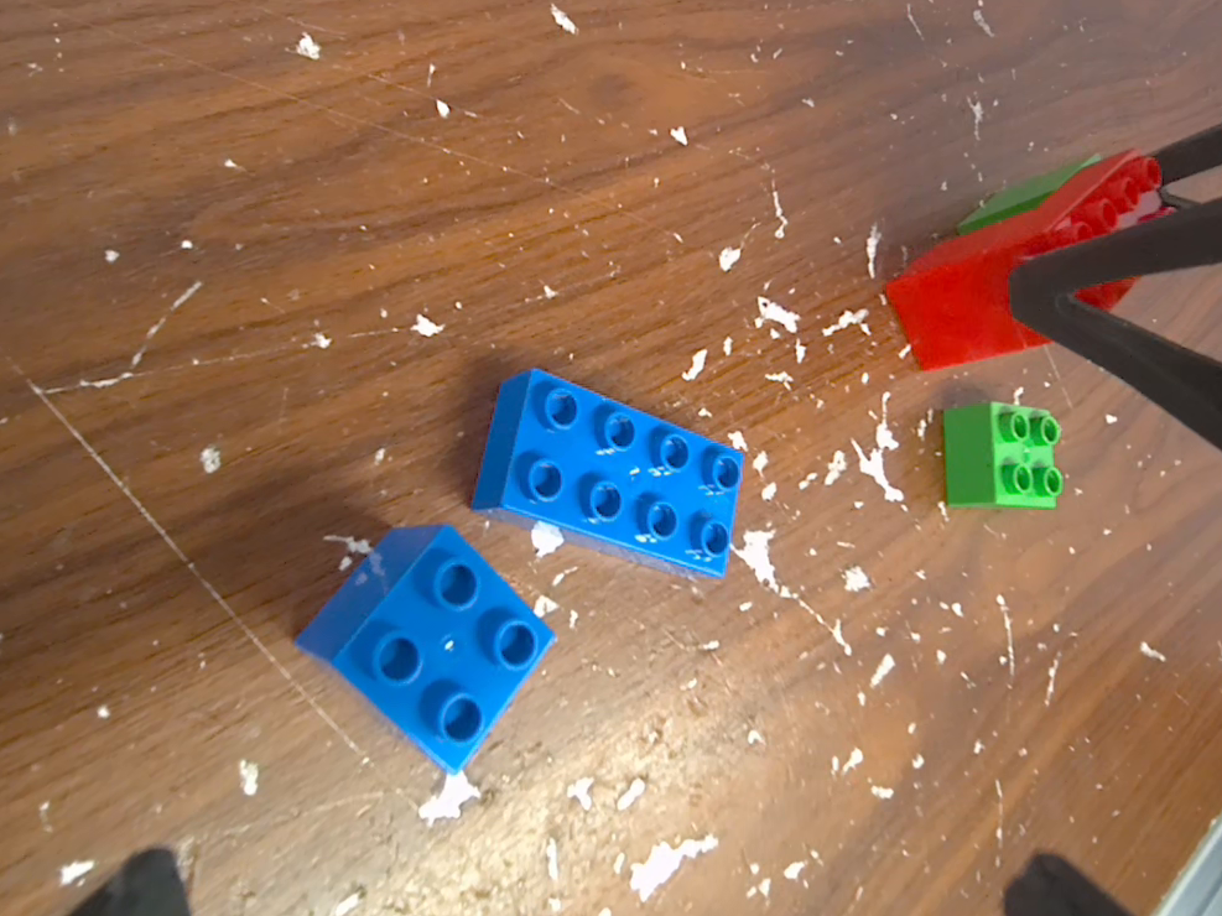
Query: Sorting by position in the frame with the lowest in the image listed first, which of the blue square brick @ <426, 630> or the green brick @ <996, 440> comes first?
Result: The blue square brick.
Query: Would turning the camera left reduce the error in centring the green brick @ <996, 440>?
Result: No.
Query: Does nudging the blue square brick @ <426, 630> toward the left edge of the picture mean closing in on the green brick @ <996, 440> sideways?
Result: No.
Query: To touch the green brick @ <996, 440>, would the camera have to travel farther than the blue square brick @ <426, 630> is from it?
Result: Yes.
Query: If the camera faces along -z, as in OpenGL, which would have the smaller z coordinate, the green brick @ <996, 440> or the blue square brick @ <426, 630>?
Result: The green brick.
